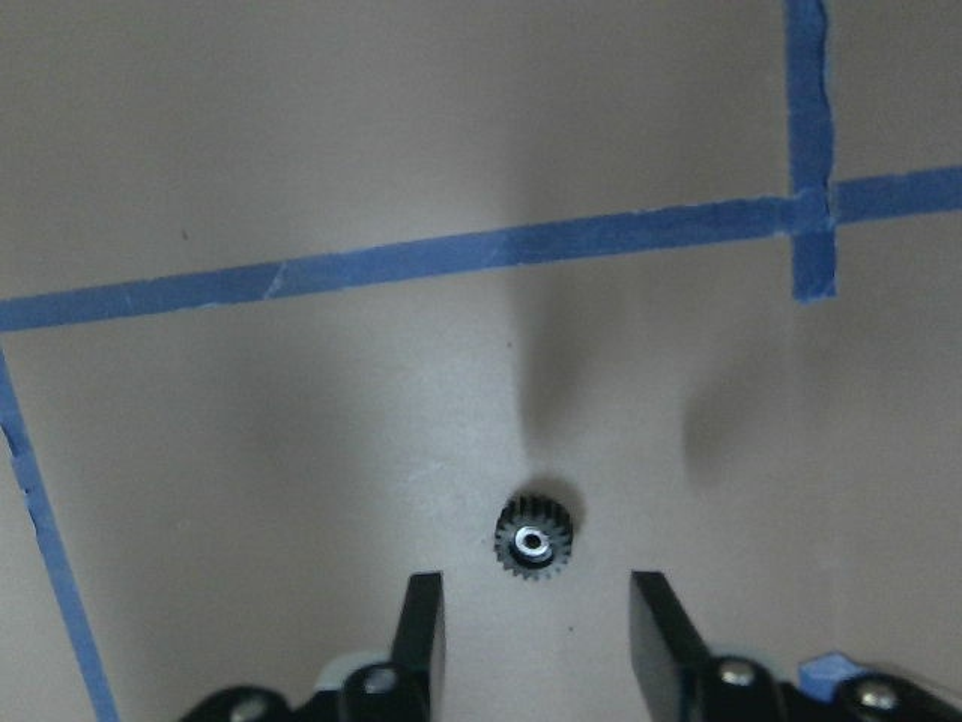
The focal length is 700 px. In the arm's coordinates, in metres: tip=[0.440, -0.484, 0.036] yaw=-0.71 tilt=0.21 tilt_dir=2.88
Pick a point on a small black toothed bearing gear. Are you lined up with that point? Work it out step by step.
Small black toothed bearing gear: pixel (532, 533)
Going straight down, the gripper lands at: (550, 541)
Gap right in the picture ~ -0.006 m
Gap up in the picture ~ 0.002 m
Picture right, in the arm's axes = (cos(yaw), sin(yaw)) = (cos(-0.71), sin(-0.71)) = (0.758, -0.652)
Picture up, in the arm's axes = (-sin(yaw), cos(yaw)) = (0.652, 0.758)
Move = gap right * picture right + gap up * picture up = -0.006 * (0.758, -0.652) + 0.002 * (0.652, 0.758) = (-0.003, 0.005) m
Target = tip + move = (0.440, -0.484) + (-0.003, 0.005) = (0.437, -0.479) m
Length of the move = sqrt((-0.003)**2 + 0.005**2) = 0.006 m
Lined up (within 0.02 m)? 0.006 < 0.02, so yes
